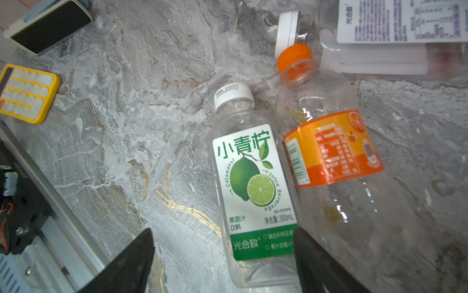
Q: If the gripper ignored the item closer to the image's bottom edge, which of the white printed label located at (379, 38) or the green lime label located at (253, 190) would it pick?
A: the white printed label
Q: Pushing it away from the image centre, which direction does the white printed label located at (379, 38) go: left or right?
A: right
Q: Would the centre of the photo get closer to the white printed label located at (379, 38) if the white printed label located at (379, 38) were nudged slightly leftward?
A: yes
